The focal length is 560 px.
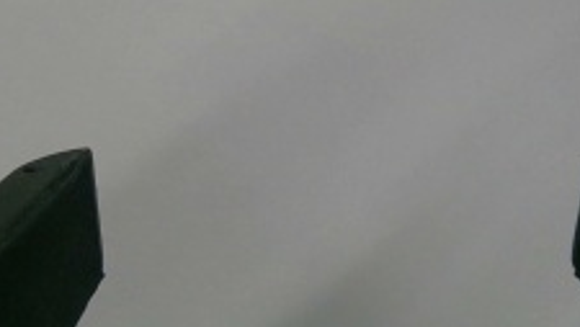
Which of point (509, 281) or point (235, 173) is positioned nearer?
point (509, 281)

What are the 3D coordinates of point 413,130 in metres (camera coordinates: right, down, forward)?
(0.040, -0.011, 0.180)

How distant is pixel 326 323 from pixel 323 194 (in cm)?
3.9

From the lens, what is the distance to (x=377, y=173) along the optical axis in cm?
17.4

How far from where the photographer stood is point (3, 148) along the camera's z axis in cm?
20.3

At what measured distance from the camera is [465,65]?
190mm

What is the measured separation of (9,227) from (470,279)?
120 mm

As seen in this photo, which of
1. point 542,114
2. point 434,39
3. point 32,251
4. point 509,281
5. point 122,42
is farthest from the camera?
point 122,42

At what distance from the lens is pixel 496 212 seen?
0.16 m

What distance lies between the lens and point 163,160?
0.19m

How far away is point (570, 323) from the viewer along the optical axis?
0.14 m

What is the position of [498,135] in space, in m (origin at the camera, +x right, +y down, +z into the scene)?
(0.065, -0.009, 0.174)

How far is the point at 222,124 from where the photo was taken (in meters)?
0.19

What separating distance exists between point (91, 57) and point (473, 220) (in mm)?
156

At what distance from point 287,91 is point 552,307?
105mm

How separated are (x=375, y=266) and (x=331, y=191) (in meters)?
0.03

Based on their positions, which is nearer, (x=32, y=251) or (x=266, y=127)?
(x=32, y=251)

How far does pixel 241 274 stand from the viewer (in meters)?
0.16

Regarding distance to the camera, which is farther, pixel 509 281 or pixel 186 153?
pixel 186 153

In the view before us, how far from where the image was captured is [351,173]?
0.17m

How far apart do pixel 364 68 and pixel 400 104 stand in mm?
20

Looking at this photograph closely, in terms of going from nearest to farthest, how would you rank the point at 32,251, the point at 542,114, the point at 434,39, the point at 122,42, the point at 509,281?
the point at 32,251
the point at 509,281
the point at 542,114
the point at 434,39
the point at 122,42

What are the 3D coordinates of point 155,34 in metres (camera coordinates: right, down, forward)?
(-0.054, -0.052, 0.221)
